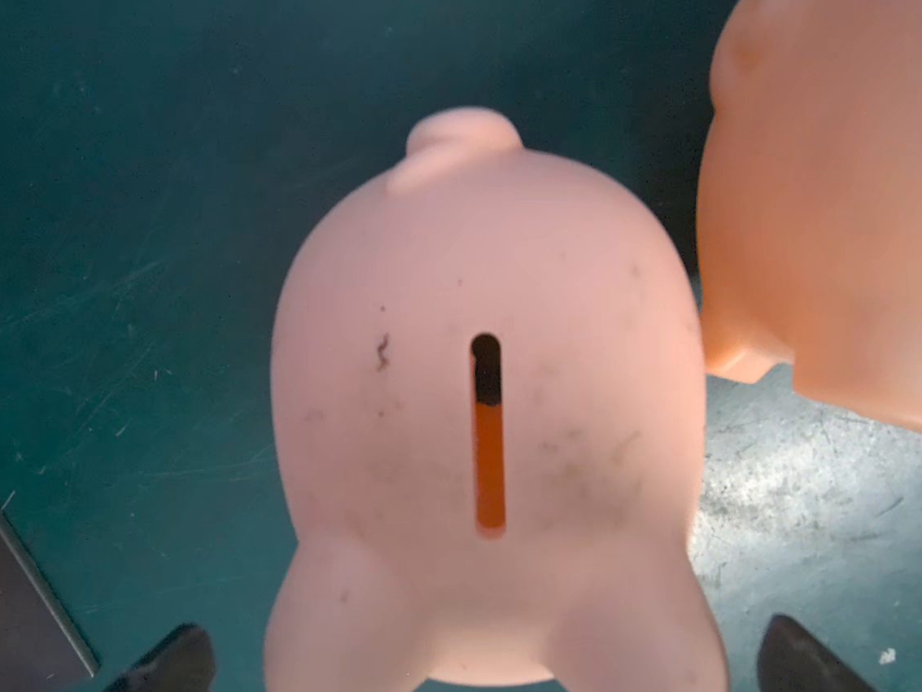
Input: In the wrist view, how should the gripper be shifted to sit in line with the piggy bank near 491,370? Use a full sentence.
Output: The horizontal and vertical correction to target the piggy bank near 491,370 is 0.2 centimetres right and 3.1 centimetres up.
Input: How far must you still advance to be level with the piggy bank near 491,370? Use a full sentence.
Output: Looking down the gripper's axis, the fingertips are behind the piggy bank near 491,370 by 2.3 centimetres.
